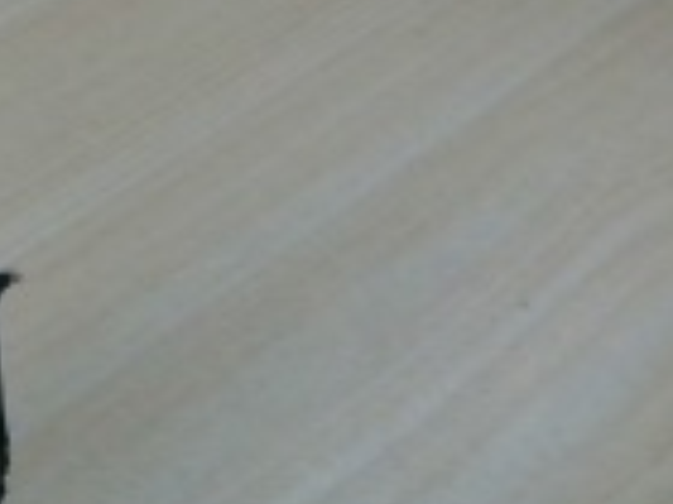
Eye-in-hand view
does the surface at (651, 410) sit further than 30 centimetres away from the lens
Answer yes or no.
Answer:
no
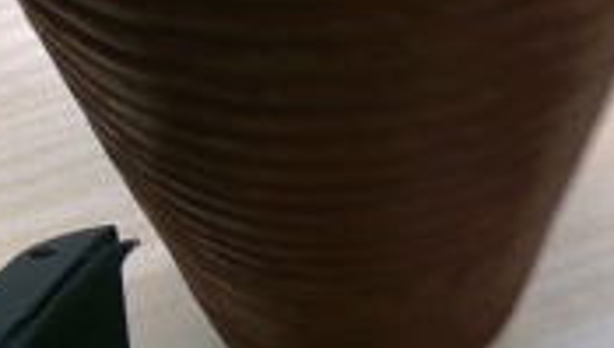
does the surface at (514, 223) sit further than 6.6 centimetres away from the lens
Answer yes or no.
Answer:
yes
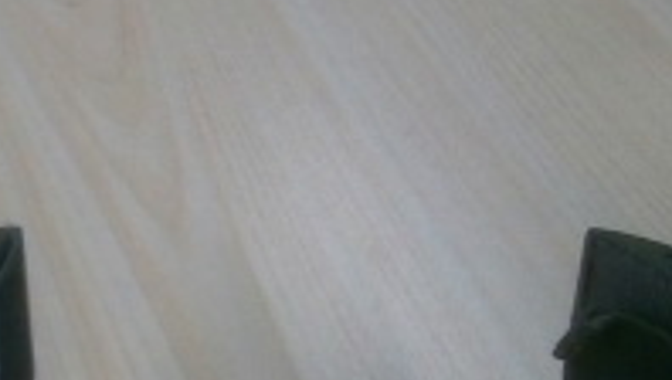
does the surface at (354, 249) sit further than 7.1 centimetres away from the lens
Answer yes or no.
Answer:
yes
